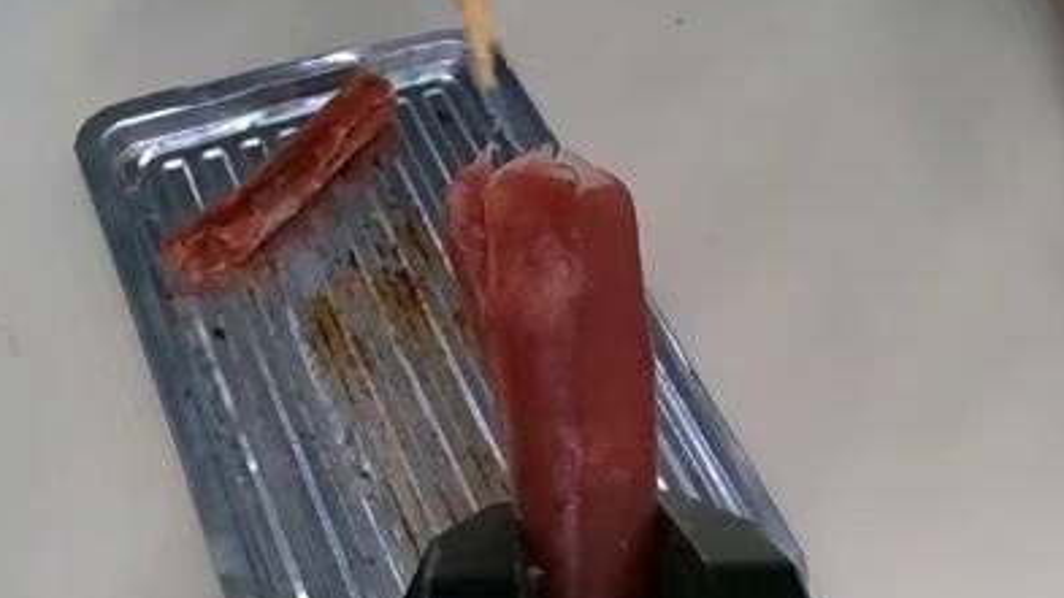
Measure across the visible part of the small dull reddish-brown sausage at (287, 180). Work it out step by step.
Physical span ≈ 9.0 cm
Opposite edges: (178, 277), (391, 89)
Span in pixels = √((391 - 178)² + (277 - 89)²) = 284 px
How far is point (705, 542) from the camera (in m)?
0.079
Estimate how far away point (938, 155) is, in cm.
36.2
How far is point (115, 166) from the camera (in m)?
0.324
